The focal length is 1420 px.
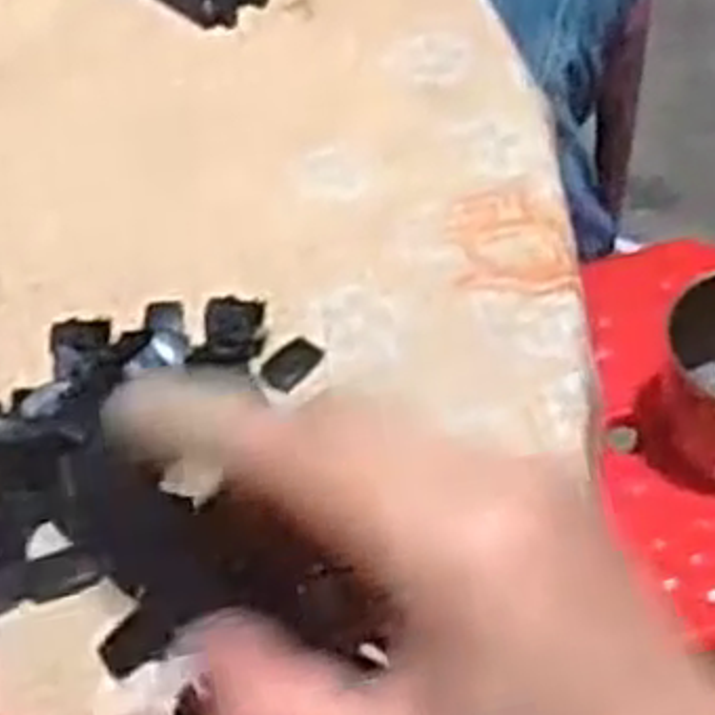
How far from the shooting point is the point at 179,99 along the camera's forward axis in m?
0.555

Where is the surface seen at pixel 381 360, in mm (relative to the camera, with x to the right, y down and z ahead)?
(8, 1, 463)

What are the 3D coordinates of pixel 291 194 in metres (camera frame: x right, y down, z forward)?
(-0.024, -0.060, 0.520)

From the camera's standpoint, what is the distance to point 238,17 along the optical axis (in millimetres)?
580

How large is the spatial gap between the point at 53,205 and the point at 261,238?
0.260ft

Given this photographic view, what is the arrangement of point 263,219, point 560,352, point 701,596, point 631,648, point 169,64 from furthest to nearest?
point 701,596
point 169,64
point 263,219
point 560,352
point 631,648

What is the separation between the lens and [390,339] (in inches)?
18.57

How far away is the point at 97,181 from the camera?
1.735 feet

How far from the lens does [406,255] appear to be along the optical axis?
1.632ft

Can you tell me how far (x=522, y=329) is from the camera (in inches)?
18.64

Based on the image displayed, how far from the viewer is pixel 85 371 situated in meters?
0.466

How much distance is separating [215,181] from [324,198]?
0.043 metres

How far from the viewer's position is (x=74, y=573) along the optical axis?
0.425 metres

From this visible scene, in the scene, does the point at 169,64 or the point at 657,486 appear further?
the point at 657,486

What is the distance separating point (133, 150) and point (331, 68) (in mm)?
85

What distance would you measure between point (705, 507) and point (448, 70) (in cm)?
34.8

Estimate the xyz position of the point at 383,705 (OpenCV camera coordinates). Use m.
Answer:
(0.005, 0.065, 0.270)

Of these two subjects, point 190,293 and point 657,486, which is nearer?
point 190,293

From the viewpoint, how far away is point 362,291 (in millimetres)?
489

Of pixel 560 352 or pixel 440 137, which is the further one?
pixel 440 137

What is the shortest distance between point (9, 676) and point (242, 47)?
27.4 centimetres

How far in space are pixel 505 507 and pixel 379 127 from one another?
0.297 m

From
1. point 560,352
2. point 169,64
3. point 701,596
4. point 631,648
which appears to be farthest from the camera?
point 701,596
